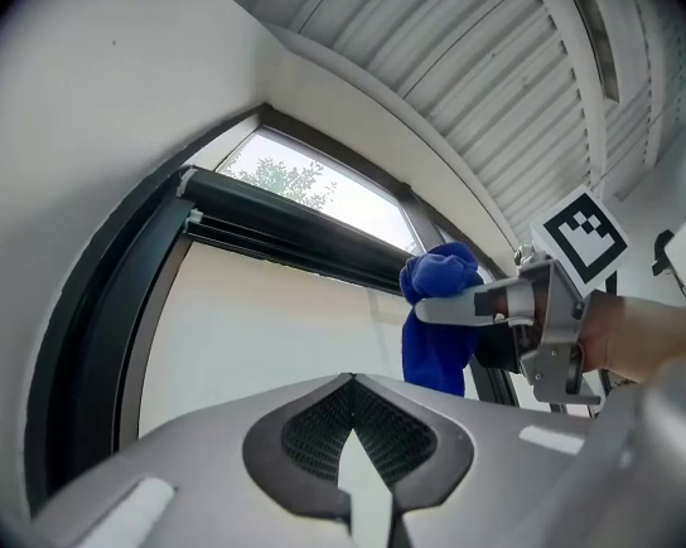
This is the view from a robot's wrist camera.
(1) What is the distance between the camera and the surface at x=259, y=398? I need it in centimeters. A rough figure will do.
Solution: 7 centimeters
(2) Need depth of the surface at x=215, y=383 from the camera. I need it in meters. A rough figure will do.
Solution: 0.20 meters
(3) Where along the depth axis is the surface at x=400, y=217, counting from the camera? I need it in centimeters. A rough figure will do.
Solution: 107 centimeters
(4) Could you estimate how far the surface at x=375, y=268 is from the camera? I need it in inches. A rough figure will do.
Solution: 15 inches
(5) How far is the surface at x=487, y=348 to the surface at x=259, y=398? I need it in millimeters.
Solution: 198 millimeters
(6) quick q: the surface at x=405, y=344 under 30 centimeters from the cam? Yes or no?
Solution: yes
